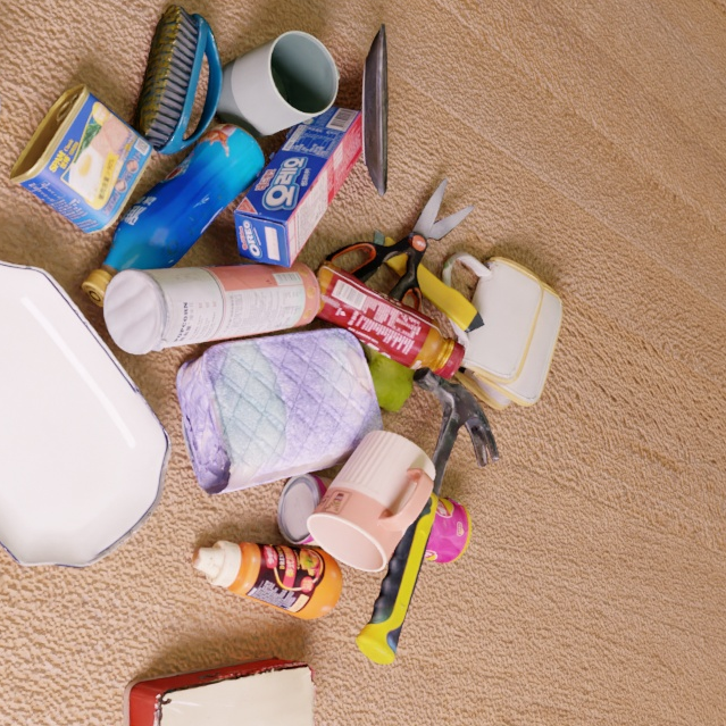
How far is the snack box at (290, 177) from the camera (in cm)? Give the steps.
Edges: (346, 108), (249, 259)
Physical size across the view ≈ 17.6 cm
Size in pixels = √((346 - 249)² + (259 - 108)²) = 179 px
Focal length ≈ 1040 px
Distance from the camera = focal length × physical size / size in pixels = 1040 × 17.6 / 179 = 102.3 cm
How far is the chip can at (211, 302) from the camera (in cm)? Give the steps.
Edges: (103, 313), (320, 304)
Physical size across the view ≈ 19.7 cm
Size in pixels = √((320 - 103)² + (313 - 304)²) = 217 px
Distance from the camera = focal length × physical size / size in pixels = 1040 × 19.7 / 217 = 94.4 cm
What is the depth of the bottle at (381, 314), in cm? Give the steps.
Edges: (318, 282), (460, 363)
Physical size across the view ≈ 16.8 cm
Size in pixels = √((460 - 318)² + (363 - 282)²) = 163 px
Distance from the camera = focal length × physical size / size in pixels = 1040 × 16.8 / 163 = 107.2 cm
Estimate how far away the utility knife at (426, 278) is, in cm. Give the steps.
Edges: (373, 235), (481, 325)
Physical size across the view ≈ 15.9 cm
Size in pixels = √((481 - 373)² + (325 - 235)²) = 141 px
Distance from the camera = focal length × physical size / size in pixels = 1040 × 15.9 / 141 = 117.3 cm
